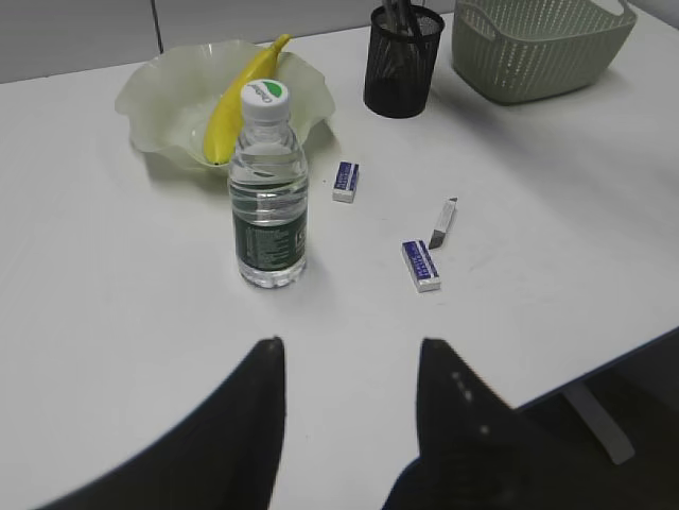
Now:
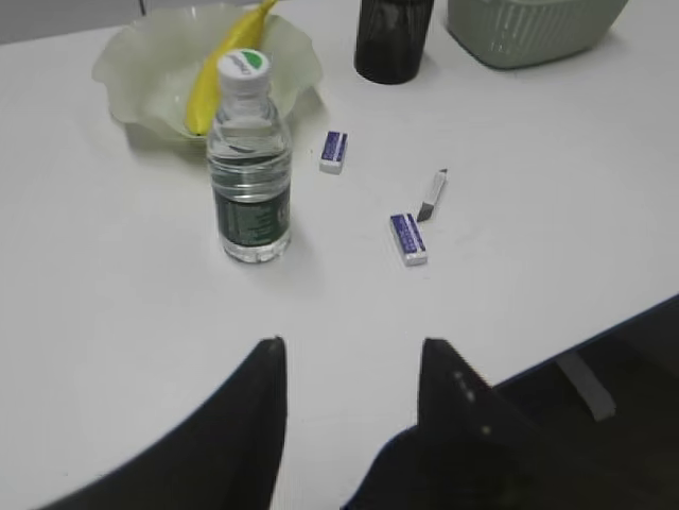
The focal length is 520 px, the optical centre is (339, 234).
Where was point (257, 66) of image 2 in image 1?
[277, 95]
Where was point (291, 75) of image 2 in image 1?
[304, 109]
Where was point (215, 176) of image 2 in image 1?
[236, 201]
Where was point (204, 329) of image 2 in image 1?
[221, 352]
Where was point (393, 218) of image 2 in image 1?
[405, 245]
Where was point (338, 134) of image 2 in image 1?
[350, 164]
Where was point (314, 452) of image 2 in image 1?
[331, 475]
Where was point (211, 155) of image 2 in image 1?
[232, 181]
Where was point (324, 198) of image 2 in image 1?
[336, 225]
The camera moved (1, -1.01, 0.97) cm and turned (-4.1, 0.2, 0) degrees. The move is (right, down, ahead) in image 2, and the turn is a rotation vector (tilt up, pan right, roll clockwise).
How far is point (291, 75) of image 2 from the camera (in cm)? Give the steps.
In image 1: (304, 109)
Lens distortion: small
Corrected for the turn = (304, 109) rotated by (4.1, -0.2, 0) degrees = (301, 69)
Disparity in x = 301 - 291 = 10 px
Pixels from centre = 301 - 339 = -38 px
Depth = (focal length · move right - pixels from centre · move ahead) / disparity = (520 · 1 - (-38) · 0.97) / 10 = (520 - (-36.86)) / 10 = 556.86 / 10 = 55.7 cm
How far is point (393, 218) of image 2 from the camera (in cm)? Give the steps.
In image 1: (405, 245)
Lens distortion: small
Corrected for the turn = (405, 245) rotated by (4.1, -0.2, 0) degrees = (403, 208)
Disparity in x = 403 - 393 = 10 px
Pixels from centre = 403 - 339 = 64 px
Depth = (focal length · move right - pixels from centre · move ahead) / disparity = (520 · 1 - 64 · 0.97) / 10 = (520 - 62.08) / 10 = 457.92 / 10 = 45.8 cm
